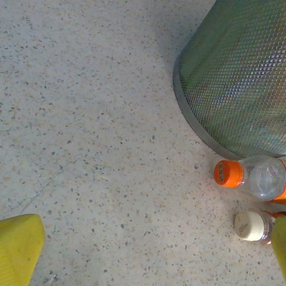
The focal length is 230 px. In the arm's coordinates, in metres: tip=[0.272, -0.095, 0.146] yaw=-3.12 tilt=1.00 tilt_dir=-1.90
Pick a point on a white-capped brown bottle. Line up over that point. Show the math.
White-capped brown bottle: pixel (251, 225)
Spot straight below the gripper: (84, 239)
Offset right in the picture ≈ 0.172 m
Offset up in the picture ≈ 0.018 m
Picture right, in the arm's axes = (cos(yaw), sin(yaw)) = (cos(-3.12), sin(-3.12)) = (-1.000, -0.022)
Picture up, in the arm's axes = (-sin(yaw), cos(yaw)) = (0.022, -1.000)
Move = offset right · picture right + offset up · picture up = 0.172 · (-1.000, -0.022) + 0.018 · (0.022, -1.000) = (-0.172, -0.022) m
Target = tip + move = (0.272, -0.095) + (-0.172, -0.022) = (0.100, -0.117) m
Length of the move = √((-0.172)² + (-0.022)²) = 0.173 m
Lined up to begin with (within 0.02 m)? 0.173 ≥ 0.02, so no
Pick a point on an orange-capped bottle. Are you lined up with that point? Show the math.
Orange-capped bottle: pixel (273, 178)
Spot straight below the gripper: (84, 239)
Offset right in the picture ≈ 0.190 m
Offset up in the picture ≈ 0.067 m
Picture right, in the arm's axes = (cos(yaw), sin(yaw)) = (cos(-3.12), sin(-3.12)) = (-1.000, -0.022)
Picture up, in the arm's axes = (-sin(yaw), cos(yaw)) = (0.022, -1.000)
Move = offset right · picture right + offset up · picture up = 0.190 · (-1.000, -0.022) + 0.067 · (0.022, -1.000) = (-0.189, -0.071) m
Target = tip + move = (0.272, -0.095) + (-0.189, -0.071) = (0.083, -0.166) m
Length of the move = √((-0.189)² + (-0.071)²) = 0.202 m
Lined up (within 0.02 m)? 0.202 ≥ 0.02, so no
